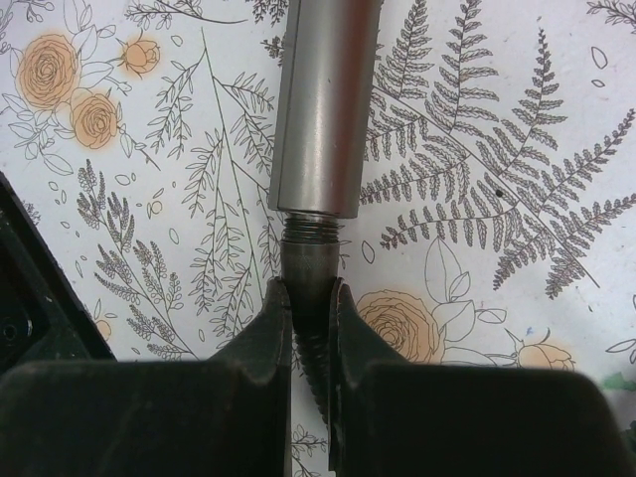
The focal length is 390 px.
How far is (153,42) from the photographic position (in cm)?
18.4

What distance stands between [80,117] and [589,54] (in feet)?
0.74

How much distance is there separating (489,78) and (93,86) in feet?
0.60

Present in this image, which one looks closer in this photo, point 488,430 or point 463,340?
point 488,430

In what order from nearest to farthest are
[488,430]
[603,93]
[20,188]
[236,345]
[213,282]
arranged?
[488,430] < [236,345] < [603,93] < [213,282] < [20,188]

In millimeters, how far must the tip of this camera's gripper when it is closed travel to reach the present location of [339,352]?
66

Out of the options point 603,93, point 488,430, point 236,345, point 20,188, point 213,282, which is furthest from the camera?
point 20,188

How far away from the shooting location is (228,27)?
0.17 metres

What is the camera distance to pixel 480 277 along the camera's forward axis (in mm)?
148

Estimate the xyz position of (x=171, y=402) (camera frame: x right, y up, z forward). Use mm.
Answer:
(-12, -13, 32)

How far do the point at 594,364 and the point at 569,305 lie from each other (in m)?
0.02

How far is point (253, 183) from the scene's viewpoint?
0.562 feet

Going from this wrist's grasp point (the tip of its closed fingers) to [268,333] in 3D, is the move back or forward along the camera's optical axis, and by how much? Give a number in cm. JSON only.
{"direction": "back", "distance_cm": 5.4}

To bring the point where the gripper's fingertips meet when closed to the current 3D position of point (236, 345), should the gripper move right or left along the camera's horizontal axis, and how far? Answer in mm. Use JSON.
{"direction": "left", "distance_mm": 17}

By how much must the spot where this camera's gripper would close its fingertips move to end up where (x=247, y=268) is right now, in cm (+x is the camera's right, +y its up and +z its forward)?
(-2.9, 0.8, 2.2)

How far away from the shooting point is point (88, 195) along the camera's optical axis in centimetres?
19.3

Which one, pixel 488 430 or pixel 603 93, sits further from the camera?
pixel 603 93

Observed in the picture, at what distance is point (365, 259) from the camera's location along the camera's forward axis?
0.522ft

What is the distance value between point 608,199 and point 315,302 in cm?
11.1

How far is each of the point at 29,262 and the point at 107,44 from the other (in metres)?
0.12

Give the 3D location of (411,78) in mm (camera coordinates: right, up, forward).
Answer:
(37, 66, 155)

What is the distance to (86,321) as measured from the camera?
0.20m

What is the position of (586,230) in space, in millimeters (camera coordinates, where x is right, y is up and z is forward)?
(97, 5, 139)

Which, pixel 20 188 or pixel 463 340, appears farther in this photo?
pixel 20 188

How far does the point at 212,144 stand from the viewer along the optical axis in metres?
0.18

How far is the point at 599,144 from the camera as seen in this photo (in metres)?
0.14

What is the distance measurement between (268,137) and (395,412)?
0.487 ft
